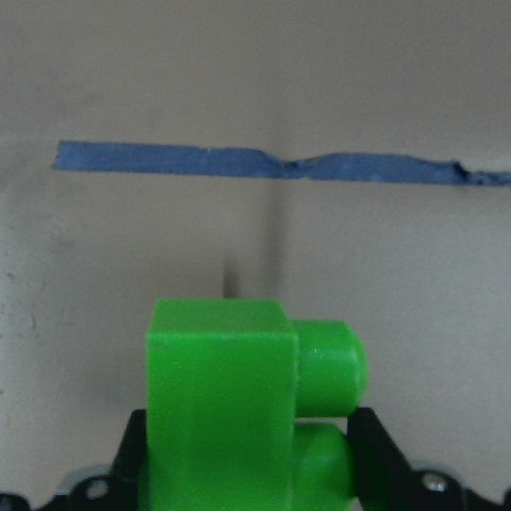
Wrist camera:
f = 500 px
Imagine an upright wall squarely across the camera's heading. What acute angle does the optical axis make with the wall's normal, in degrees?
roughly 79 deg
